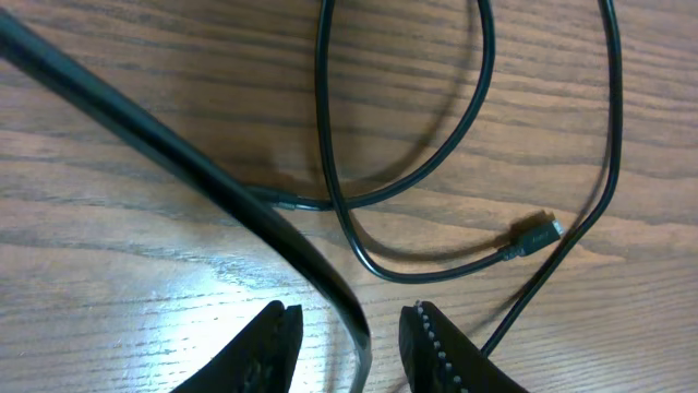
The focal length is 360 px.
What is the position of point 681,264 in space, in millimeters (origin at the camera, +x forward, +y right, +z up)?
(209, 196, -40)

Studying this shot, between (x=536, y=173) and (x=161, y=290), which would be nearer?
(x=161, y=290)

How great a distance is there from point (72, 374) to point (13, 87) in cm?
9.5

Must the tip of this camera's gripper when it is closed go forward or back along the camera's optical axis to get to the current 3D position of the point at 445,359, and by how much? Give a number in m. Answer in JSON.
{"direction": "back", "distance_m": 0.028}

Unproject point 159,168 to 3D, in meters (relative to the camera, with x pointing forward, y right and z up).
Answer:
(0.119, -0.065, 0.010)

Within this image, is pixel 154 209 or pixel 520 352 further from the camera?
pixel 520 352

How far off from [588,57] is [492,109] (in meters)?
0.06

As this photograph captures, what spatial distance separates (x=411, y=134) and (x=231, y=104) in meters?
0.07

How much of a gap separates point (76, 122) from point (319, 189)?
8.1 cm

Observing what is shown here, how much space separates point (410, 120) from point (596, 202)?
114 millimetres

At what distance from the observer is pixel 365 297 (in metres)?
0.15

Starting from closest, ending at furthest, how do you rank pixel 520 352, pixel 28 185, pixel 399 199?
pixel 28 185, pixel 399 199, pixel 520 352

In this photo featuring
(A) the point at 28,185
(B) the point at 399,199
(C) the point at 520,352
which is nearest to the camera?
(A) the point at 28,185

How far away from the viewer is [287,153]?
131mm

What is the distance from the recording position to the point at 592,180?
0.18 meters

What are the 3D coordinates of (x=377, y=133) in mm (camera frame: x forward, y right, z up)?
(140, 10, 25)

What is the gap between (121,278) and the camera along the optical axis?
4.73 inches

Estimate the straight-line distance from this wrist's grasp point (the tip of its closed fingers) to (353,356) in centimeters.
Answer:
6.6

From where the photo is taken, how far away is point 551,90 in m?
0.16

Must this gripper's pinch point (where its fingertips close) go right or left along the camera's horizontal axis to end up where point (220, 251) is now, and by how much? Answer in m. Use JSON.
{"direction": "left", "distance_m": 0.047}

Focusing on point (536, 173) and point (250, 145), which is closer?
point (250, 145)

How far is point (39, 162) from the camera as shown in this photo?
0.356ft

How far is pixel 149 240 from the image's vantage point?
121 millimetres

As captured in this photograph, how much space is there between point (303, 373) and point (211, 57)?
0.13 m

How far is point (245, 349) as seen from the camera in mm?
67

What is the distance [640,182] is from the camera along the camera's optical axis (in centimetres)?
18.9

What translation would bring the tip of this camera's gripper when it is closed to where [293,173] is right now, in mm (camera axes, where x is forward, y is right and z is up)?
(37, -20, 43)
